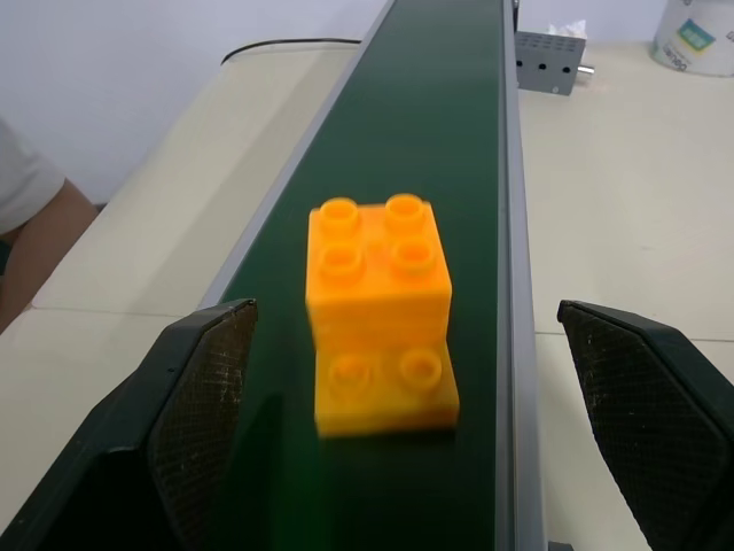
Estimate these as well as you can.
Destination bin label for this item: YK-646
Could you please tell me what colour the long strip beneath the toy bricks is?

The long strip beneath the toy bricks is dark green.

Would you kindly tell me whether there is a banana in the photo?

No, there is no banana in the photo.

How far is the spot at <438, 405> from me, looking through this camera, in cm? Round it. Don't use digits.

Nine centimetres.

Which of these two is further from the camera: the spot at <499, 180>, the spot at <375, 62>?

The spot at <375, 62>.

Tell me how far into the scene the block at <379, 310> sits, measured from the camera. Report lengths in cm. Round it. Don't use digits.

Nine centimetres.

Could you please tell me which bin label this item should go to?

The item should go to the bin labelled YK-646.

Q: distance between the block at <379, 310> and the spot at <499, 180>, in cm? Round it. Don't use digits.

Nine centimetres.

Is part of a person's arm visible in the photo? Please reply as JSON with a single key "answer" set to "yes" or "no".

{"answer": "yes"}

